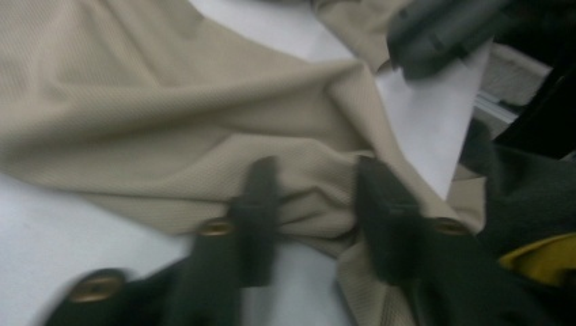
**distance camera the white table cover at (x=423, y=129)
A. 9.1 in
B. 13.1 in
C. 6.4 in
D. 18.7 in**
C

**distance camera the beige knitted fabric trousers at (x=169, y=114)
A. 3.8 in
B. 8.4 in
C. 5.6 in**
A

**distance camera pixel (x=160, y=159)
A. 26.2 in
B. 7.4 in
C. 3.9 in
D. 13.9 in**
C

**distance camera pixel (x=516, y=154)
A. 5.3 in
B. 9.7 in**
B

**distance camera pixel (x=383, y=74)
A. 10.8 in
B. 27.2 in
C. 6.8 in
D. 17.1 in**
C

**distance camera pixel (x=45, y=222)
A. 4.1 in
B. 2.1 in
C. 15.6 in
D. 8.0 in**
A

